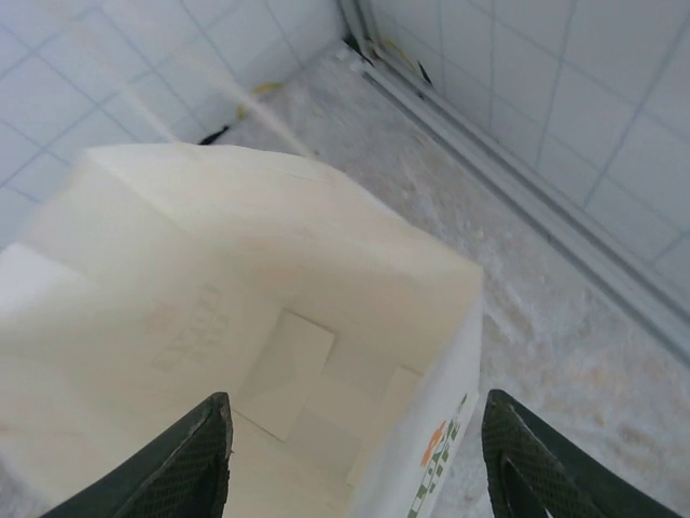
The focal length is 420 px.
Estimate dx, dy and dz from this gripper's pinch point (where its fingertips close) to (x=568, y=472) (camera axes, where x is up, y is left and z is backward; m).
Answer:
(0.004, -0.029, 0.035)

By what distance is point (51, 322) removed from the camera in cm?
20.0

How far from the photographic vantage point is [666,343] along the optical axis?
13.01 inches

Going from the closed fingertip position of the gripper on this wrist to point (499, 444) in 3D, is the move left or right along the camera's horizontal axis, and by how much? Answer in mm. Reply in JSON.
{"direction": "right", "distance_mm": 28}

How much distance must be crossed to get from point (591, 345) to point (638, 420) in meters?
0.062

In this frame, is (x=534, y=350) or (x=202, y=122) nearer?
(x=534, y=350)

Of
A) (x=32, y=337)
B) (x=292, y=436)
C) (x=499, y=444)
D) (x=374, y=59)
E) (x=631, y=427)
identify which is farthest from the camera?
(x=374, y=59)

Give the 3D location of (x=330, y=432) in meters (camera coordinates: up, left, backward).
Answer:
(-0.156, 0.017, -0.381)

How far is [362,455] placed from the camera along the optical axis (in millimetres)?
366

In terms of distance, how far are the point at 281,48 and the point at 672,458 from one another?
1.872 ft

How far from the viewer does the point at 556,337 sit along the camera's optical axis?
0.354 m

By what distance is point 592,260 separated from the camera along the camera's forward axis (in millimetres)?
370

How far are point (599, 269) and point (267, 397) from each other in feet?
1.069

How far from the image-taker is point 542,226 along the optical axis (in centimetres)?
39.2

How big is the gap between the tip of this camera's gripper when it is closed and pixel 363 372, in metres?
0.304

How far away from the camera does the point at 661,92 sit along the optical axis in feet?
0.852

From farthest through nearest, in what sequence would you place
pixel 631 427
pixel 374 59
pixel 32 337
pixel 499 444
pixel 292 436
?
1. pixel 374 59
2. pixel 292 436
3. pixel 631 427
4. pixel 32 337
5. pixel 499 444

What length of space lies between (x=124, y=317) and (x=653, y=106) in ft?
1.161

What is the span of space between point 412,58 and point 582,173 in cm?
25.6

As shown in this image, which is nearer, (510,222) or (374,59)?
(510,222)

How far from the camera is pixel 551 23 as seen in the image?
0.972 ft

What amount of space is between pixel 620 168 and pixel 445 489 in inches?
11.63

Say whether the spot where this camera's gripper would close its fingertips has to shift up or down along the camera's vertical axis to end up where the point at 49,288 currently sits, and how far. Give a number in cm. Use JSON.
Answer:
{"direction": "up", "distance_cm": 2.1}

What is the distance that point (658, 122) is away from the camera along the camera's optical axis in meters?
0.276

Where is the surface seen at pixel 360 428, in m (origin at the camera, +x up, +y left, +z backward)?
(-0.151, -0.010, -0.375)

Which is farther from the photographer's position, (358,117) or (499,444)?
(358,117)

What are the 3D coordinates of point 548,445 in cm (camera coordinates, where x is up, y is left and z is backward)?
(-3.0, -3.2, -6.7)
